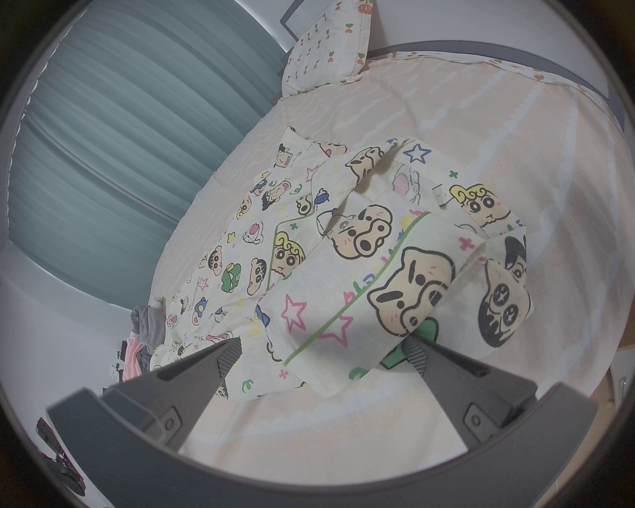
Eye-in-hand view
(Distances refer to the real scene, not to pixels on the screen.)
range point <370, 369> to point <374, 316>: 3 cm
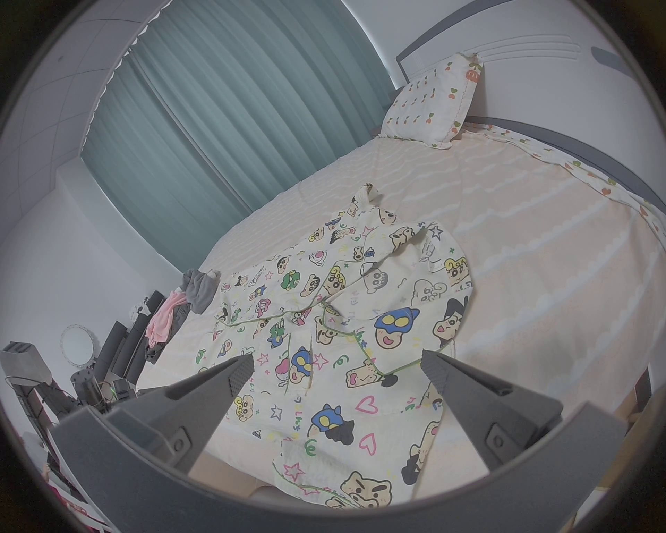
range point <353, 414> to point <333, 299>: 16 cm
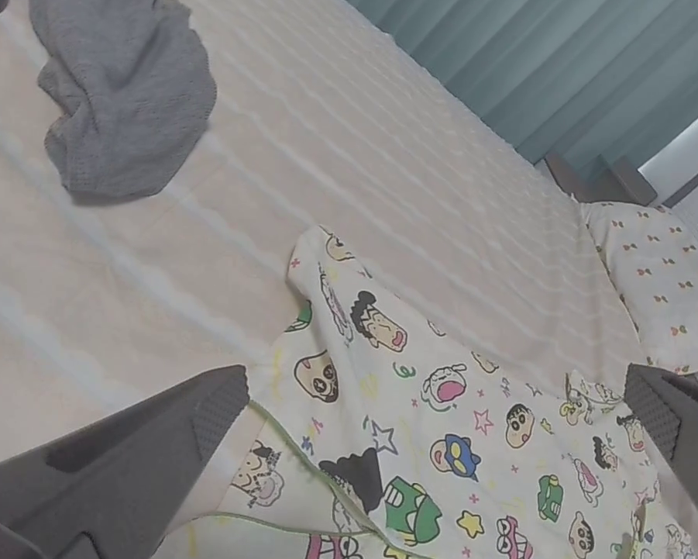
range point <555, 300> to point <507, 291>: 16 cm
